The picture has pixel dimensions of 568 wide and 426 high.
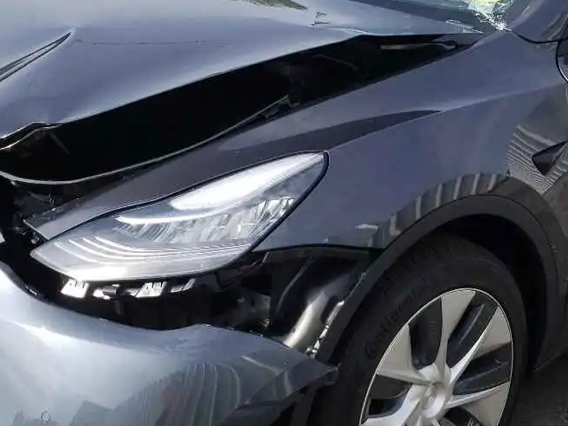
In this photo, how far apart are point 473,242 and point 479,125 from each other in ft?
1.01

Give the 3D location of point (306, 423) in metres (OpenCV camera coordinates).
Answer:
(0.05, 0.47, 2.57)

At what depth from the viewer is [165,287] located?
2.40m

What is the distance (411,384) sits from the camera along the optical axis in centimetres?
281

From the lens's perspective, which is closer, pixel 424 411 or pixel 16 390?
pixel 16 390

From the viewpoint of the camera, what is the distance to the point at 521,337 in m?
3.12

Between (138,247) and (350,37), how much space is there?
0.86m

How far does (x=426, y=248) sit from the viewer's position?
280 centimetres

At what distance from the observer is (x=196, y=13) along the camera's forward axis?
3.21 meters

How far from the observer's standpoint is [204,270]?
2.39 metres

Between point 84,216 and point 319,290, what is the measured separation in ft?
1.75

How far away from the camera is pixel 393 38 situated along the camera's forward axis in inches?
117

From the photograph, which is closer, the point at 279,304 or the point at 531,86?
the point at 279,304

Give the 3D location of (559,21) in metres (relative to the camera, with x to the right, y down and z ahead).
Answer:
(0.78, -0.54, 3.24)

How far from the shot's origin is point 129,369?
91.8 inches

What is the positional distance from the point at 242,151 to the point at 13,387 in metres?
0.70

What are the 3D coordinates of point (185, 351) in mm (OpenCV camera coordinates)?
(-198, 283, 2355)

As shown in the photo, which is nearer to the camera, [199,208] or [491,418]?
[199,208]

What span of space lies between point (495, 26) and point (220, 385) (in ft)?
4.63

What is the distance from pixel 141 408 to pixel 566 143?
1.46 meters

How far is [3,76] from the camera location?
283 centimetres
